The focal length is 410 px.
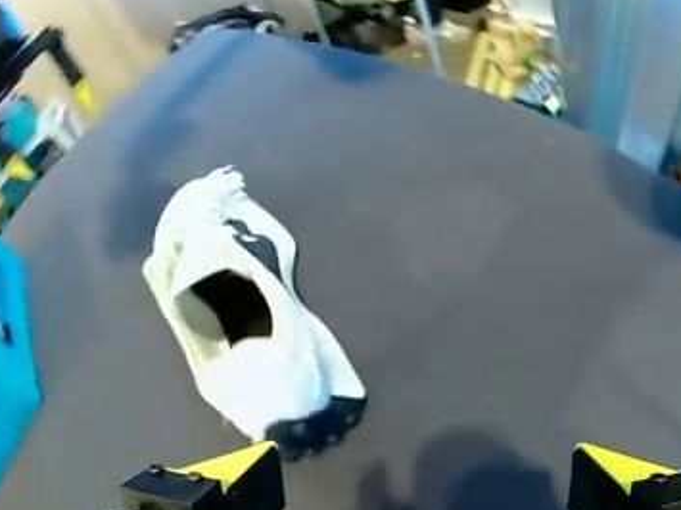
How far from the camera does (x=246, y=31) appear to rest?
0.79m

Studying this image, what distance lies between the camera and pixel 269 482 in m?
0.10

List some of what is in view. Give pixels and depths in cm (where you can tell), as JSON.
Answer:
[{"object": "white shoe", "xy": [250, 317]}, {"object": "dark table", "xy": [586, 309], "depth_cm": 25.5}]

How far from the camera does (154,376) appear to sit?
35.1 cm

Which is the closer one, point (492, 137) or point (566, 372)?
point (566, 372)

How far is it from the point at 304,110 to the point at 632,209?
40.1cm

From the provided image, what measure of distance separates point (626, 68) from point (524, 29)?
129.7 centimetres

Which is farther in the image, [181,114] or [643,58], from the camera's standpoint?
[181,114]

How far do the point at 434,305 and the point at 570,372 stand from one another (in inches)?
4.45

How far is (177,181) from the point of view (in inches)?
20.31

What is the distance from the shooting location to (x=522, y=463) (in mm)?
215

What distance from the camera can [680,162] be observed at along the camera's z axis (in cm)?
59.4

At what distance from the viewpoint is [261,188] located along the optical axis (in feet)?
1.45

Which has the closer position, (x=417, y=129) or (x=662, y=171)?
(x=417, y=129)

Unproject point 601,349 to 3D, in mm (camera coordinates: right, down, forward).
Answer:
(180, 65, 235)

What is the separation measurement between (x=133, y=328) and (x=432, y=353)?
316 mm

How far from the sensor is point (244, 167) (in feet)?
1.56

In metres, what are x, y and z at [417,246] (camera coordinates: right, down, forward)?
(0.063, -0.007, 0.333)
